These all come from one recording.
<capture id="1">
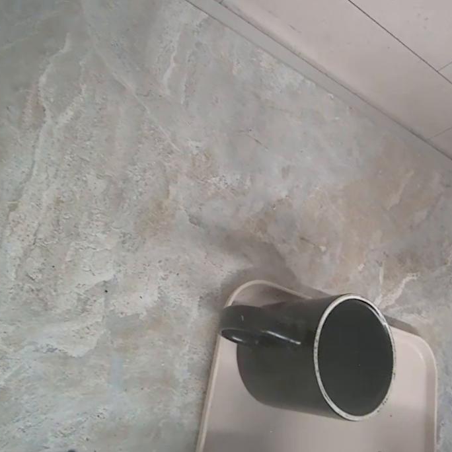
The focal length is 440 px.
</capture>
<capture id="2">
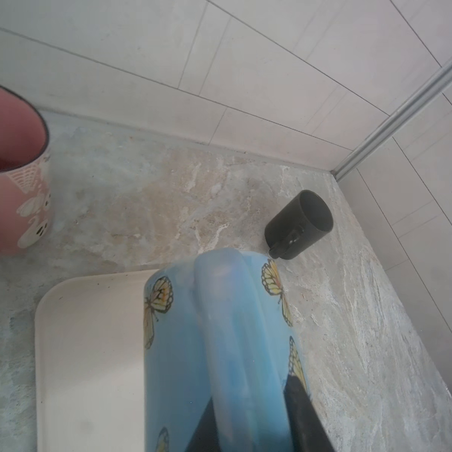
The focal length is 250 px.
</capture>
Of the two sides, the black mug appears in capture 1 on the right.
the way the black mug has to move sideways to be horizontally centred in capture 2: left.
